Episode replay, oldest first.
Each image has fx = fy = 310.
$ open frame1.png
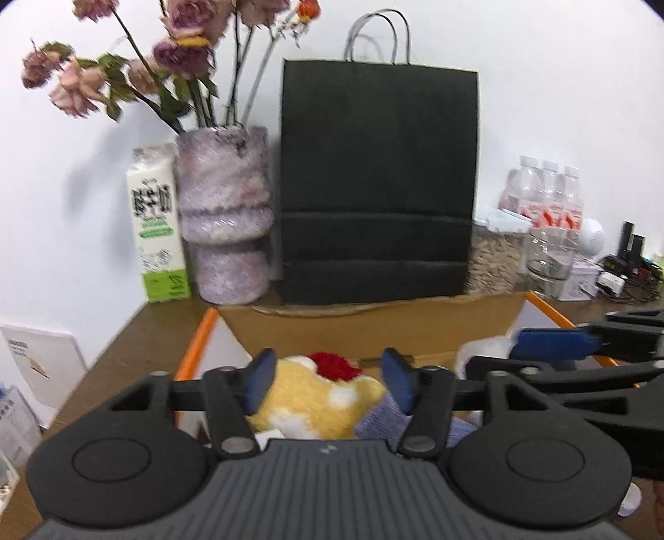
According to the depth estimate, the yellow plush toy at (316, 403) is 19 centimeters from the camera.
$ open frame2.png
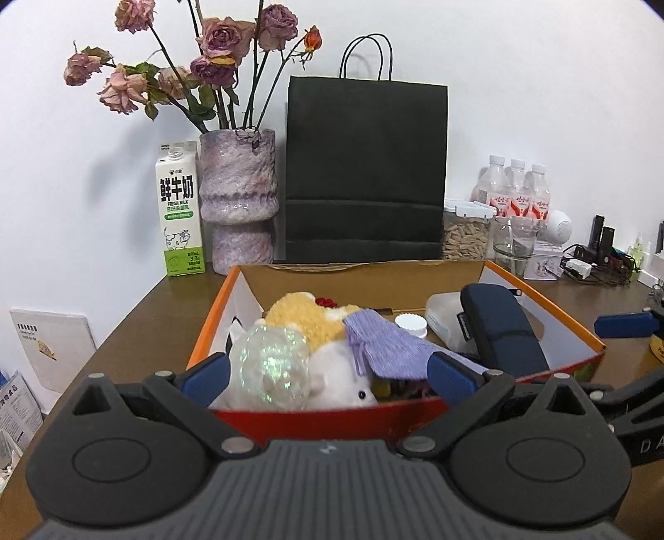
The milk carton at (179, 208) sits 48 centimeters from the camera.
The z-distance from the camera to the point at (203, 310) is 41 centimeters.
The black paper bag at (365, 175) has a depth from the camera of 47 centimeters.
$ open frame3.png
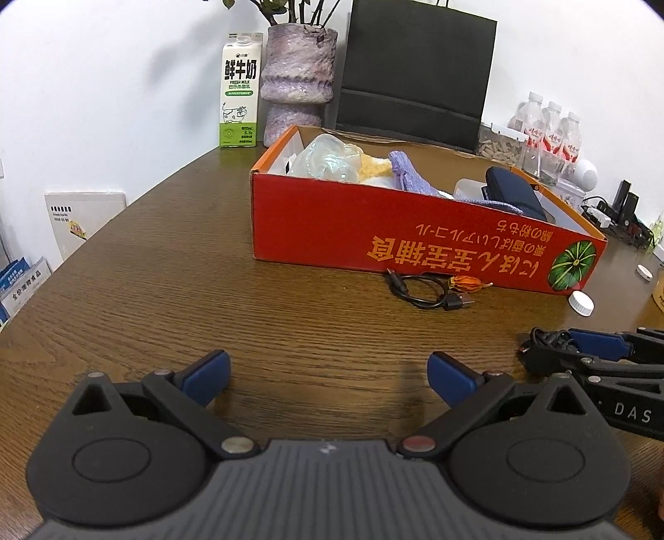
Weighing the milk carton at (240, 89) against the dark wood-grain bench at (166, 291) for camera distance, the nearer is the dark wood-grain bench.
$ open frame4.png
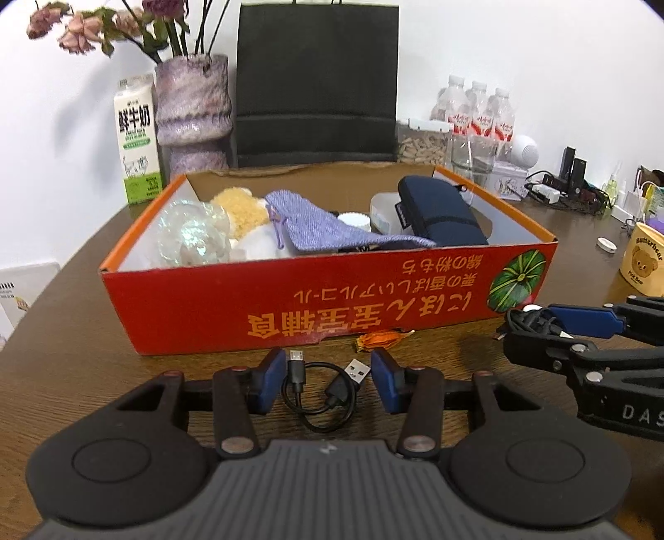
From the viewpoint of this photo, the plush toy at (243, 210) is 27 centimeters away.
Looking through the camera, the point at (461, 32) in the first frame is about 37 centimeters away.
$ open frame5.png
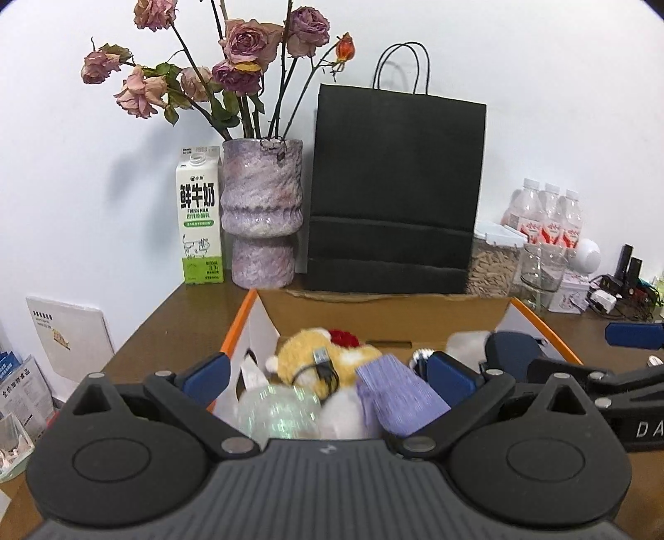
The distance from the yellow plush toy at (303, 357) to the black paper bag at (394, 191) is 29 centimeters.
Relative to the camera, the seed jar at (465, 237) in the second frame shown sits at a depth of 51 centimeters.
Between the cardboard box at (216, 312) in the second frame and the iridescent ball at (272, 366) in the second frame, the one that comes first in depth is the iridescent ball.
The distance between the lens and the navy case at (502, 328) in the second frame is 24 centimeters.
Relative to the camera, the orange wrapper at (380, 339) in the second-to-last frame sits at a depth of 20 centimeters.
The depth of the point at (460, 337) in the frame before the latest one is 22 centimeters.
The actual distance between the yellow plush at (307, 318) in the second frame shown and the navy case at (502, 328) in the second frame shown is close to 18 centimeters.
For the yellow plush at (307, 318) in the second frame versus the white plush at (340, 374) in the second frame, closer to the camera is the white plush.
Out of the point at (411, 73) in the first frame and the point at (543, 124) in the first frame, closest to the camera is the point at (411, 73) in the first frame.
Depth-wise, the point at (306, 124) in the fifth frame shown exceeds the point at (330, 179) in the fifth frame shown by 7 centimeters.
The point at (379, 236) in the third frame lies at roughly 22 centimeters from the camera.
